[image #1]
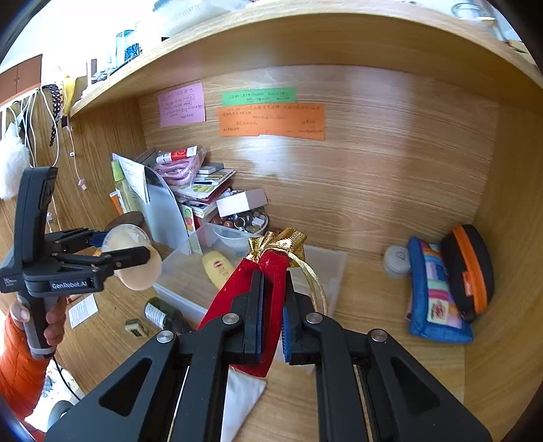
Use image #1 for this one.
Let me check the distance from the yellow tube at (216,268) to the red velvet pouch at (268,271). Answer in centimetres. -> 25.7
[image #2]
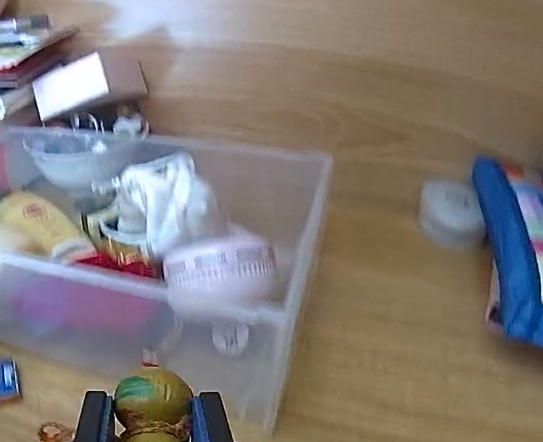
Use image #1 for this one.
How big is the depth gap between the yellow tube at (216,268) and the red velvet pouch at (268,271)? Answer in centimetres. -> 23.7
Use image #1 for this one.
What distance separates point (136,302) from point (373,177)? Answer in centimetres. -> 48.1
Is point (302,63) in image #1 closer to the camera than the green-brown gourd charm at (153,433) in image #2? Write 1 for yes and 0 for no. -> 0
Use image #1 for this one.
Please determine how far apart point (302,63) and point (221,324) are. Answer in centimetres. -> 34.9
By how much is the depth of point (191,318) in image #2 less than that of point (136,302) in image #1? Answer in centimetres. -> 11.1
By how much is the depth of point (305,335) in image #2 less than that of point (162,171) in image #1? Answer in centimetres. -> 8.7
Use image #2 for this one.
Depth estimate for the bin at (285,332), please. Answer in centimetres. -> 19.4
